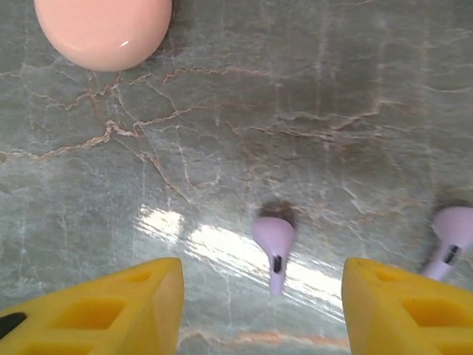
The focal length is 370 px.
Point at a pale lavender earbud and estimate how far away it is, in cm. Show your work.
Position in the image: (459, 225)
Edges: (432, 225), (462, 253)
Apparent span = sqrt((462 - 432)^2 + (253 - 225)^2) = 41 px
Physical span: about 1.3 cm
Depth = focal length * physical span / apparent span = 370 * 1.3 / 41 = 11.7 cm
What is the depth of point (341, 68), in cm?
13.0
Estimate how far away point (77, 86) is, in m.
0.149
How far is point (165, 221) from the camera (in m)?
0.151
